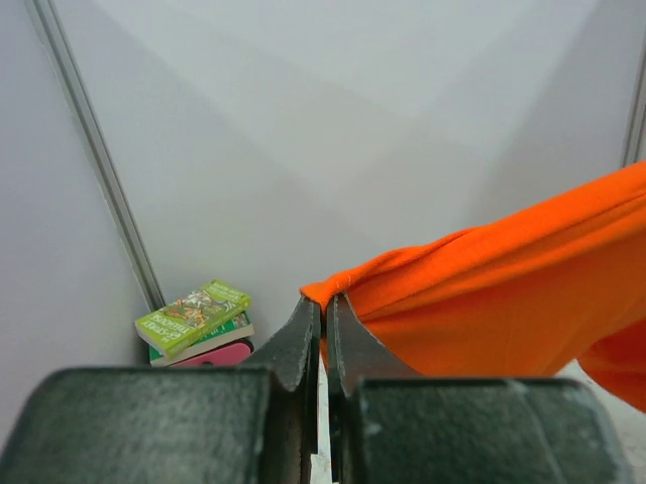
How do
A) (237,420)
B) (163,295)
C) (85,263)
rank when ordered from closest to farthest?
(237,420), (85,263), (163,295)

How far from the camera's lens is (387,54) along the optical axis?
79.8 cm

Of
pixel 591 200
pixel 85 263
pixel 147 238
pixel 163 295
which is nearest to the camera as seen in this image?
pixel 591 200

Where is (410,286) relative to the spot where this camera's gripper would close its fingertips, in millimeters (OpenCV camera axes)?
(33, -2, 2)

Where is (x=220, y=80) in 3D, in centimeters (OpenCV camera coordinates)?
(-20.9, -31.7, 76.2)

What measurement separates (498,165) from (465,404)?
3.306 feet

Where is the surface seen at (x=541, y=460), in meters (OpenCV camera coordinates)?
(0.016, 0.016, 0.030)

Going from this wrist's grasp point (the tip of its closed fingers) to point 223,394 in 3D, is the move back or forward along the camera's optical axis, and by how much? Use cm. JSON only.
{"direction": "back", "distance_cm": 11.6}

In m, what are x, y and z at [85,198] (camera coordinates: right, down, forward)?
(-0.433, -0.081, 0.698)

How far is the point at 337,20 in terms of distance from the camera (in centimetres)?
75.8

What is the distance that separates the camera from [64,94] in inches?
27.52

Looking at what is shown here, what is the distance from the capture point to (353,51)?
785mm

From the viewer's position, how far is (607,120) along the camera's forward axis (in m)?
0.938

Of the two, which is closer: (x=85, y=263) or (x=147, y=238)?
(x=85, y=263)

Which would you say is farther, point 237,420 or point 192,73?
point 192,73

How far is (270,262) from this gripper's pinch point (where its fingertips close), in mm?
800

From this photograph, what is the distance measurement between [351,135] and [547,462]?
859 mm

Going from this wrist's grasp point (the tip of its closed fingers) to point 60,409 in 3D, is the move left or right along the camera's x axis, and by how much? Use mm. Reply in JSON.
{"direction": "left", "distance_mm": 20}

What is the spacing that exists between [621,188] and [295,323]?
0.148m

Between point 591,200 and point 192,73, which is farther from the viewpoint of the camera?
point 192,73

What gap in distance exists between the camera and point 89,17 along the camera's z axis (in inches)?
26.95

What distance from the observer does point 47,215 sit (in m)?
0.576

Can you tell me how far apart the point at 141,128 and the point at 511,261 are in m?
0.786

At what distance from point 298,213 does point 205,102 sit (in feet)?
0.982

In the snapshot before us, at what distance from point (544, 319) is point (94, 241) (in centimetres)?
72.7

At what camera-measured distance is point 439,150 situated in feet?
2.950

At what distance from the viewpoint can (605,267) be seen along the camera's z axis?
0.189 m
